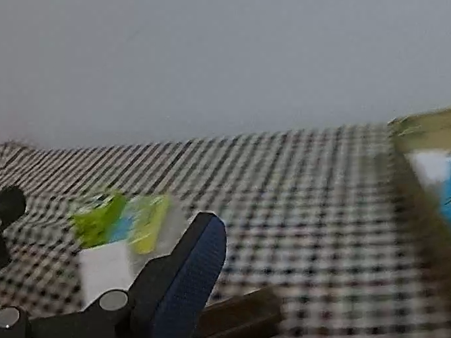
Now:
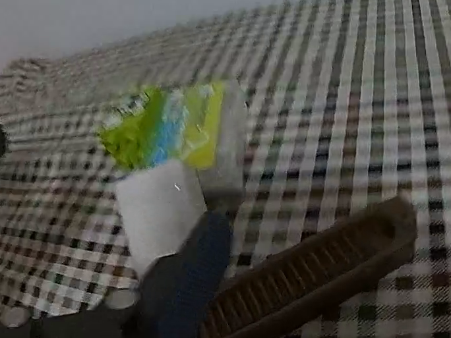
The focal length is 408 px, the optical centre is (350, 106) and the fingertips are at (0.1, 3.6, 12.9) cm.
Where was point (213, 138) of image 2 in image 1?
[155, 235]
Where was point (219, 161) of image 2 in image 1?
[157, 251]
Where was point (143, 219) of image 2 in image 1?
[98, 278]
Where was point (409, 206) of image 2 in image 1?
[283, 299]
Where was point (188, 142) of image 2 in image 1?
[137, 234]
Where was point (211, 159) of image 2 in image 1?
[151, 249]
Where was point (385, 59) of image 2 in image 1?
[298, 193]
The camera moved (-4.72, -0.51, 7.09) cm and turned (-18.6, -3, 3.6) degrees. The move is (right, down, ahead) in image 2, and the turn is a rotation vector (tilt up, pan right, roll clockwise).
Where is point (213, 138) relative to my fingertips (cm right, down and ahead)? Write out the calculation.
Match in image 1: (155, 235)
Lens distortion: too large to triangulate
Depth by eye ≈ 19.1 cm
Right of the camera ≈ -6.7 cm
Down from the camera ≈ 1.6 cm
Offset = (right, down, depth) − fingertips = (-6.7, 1.6, 19.1) − (0.1, 3.6, 12.9) = (-6.8, -2.0, 6.2) cm
Would the fingertips close on that exact spot? no
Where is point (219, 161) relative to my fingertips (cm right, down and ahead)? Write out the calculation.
Match in image 1: (157, 251)
Lens distortion: too large to triangulate
Depth by eye ≈ 18.5 cm
Right of the camera ≈ -6.2 cm
Down from the camera ≈ 2.6 cm
Offset = (right, down, depth) − fingertips = (-6.2, 2.6, 18.5) − (0.1, 3.6, 12.9) = (-6.3, -1.0, 5.6) cm
Would the fingertips close on that exact spot? no
